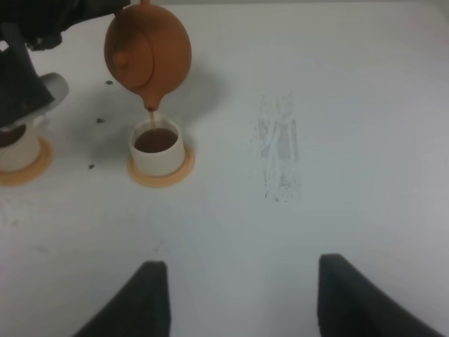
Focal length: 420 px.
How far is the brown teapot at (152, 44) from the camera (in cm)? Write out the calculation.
Physical size ≈ 7.3 cm
Opposite edges: (117, 80), (177, 19)
Size in pixels = √((177 - 117)² + (80 - 19)²) = 86 px
Depth = focal length × physical size / size in pixels = 420 × 7.3 / 86 = 35.7 cm
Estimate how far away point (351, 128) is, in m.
0.506
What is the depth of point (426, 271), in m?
0.382
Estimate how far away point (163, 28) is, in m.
0.351
